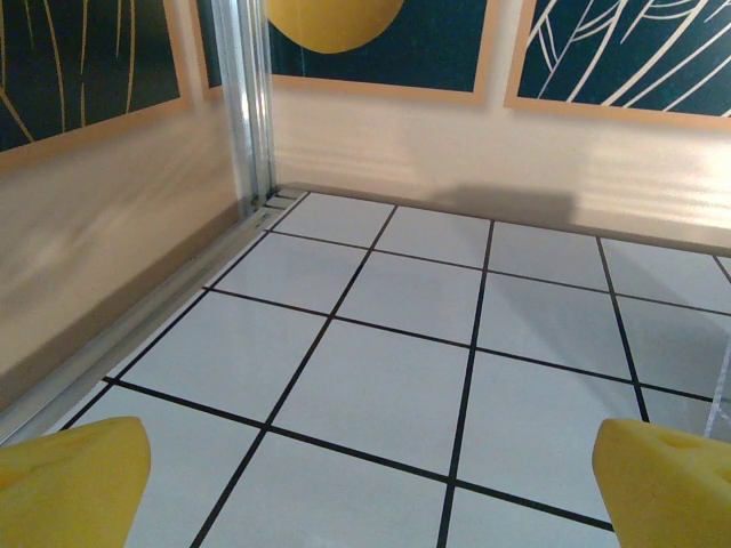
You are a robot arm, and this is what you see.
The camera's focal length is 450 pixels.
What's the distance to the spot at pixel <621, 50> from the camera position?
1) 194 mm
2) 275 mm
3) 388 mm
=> 3)
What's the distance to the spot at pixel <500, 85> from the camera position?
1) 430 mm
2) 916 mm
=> 1)
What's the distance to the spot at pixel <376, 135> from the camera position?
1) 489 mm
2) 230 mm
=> 1)
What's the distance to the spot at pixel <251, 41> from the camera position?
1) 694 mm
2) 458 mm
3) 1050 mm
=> 2)
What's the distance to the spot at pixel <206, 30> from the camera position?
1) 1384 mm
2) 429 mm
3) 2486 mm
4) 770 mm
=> 2)
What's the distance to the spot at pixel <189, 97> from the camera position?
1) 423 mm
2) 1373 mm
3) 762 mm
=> 1)
